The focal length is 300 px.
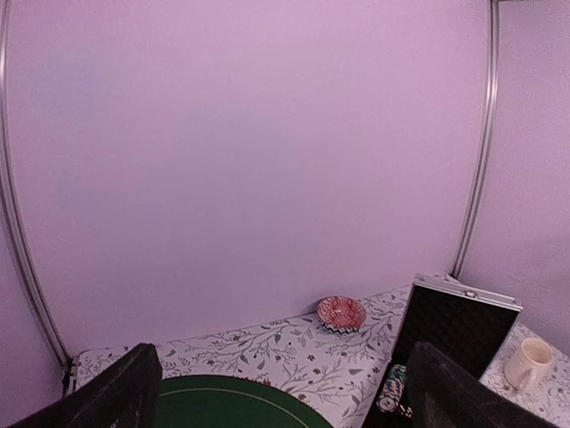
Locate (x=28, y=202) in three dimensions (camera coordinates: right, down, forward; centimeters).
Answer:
(-45.1, -1.3, 40.8)

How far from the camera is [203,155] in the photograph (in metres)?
0.52

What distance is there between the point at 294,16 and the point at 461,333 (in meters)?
0.66

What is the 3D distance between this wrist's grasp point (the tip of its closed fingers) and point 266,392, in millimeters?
502

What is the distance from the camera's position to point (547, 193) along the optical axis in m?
0.62

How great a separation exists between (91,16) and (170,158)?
0.29 meters

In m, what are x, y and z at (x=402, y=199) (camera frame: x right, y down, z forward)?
(0.307, -0.028, 0.738)

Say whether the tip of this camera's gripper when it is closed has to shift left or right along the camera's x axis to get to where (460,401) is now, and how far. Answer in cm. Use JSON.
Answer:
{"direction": "right", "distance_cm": 4.5}

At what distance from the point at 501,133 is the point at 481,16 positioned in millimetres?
370

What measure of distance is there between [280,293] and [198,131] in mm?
404

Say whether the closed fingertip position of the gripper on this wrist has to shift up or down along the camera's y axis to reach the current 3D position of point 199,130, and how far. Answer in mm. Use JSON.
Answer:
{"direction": "up", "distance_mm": 189}

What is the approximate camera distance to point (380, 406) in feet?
1.49

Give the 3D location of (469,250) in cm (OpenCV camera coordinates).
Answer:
(64.6, 13.7, 90.5)

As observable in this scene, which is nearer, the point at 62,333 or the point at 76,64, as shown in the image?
the point at 76,64

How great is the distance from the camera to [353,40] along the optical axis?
0.55 metres

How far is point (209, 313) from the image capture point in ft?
2.06

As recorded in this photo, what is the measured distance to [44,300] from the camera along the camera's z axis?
464mm

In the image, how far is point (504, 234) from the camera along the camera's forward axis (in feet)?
2.52

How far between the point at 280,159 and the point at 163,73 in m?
0.27

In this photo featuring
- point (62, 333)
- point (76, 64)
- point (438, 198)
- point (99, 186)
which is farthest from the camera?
point (438, 198)

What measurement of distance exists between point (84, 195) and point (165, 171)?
0.15 meters

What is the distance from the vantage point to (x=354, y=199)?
67.7cm

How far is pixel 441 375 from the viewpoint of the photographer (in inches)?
2.74

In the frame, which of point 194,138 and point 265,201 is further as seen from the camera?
point 265,201

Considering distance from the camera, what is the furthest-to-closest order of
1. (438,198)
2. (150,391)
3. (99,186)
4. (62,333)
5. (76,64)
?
1. (438,198)
2. (62,333)
3. (99,186)
4. (76,64)
5. (150,391)

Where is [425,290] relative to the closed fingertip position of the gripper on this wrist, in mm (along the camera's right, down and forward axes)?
(238, 81, 364)
